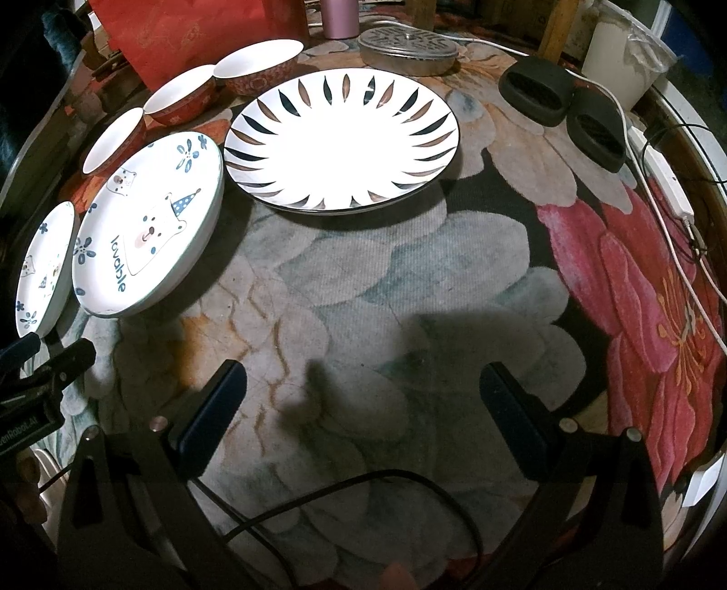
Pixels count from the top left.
### does the camera sit more than 6 cm from pixel [244, 425]
Return a boolean.
true

### how far apart pixel [464, 464] and pixel [589, 206]
Use cm. Answer in a sentence.
The actual distance between pixel [464, 464] and pixel [589, 206] is close to 26.6 cm.

### Depth estimate for pixel [186, 150], please. Use cm. Answer in a sentence.
In camera coordinates, pixel [186, 150] has a depth of 21.1 cm.

